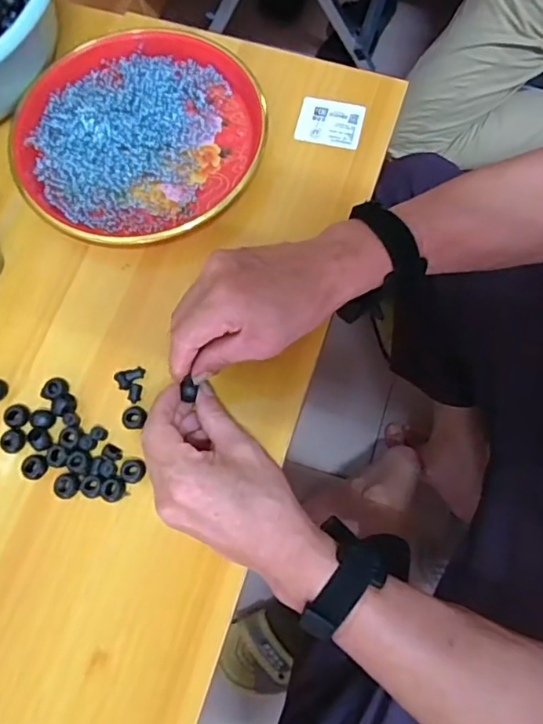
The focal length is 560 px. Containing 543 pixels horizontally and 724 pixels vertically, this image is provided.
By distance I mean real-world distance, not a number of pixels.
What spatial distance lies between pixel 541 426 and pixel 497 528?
0.350 ft

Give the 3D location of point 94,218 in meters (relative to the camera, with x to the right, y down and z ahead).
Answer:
(-0.149, -0.124, 0.478)

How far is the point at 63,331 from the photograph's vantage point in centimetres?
46.5

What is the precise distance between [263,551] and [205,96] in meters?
0.394

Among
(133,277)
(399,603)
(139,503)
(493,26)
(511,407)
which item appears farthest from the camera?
(493,26)

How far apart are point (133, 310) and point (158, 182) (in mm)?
117

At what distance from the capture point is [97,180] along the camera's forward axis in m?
0.481

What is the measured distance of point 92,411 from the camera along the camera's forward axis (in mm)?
452

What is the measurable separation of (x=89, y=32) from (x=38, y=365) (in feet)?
1.105

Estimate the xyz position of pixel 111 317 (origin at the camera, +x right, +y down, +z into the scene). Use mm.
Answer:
(-130, -39, 466)

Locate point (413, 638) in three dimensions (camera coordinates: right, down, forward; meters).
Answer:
(0.085, 0.162, 0.336)

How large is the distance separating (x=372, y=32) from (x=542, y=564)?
94.0 cm

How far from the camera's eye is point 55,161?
1.599 ft

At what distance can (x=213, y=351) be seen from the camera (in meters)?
0.374

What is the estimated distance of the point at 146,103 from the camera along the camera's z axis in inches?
19.20

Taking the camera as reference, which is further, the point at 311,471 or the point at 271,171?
the point at 311,471

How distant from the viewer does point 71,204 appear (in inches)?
18.94

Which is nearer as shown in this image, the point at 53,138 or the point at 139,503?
the point at 139,503

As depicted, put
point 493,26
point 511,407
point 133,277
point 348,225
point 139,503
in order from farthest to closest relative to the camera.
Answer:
point 493,26 > point 511,407 > point 133,277 > point 139,503 > point 348,225

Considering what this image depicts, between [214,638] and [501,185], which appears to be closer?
[501,185]

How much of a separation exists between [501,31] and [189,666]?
2.620 ft

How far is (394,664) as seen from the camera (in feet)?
1.102

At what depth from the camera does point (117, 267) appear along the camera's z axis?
47.9 centimetres
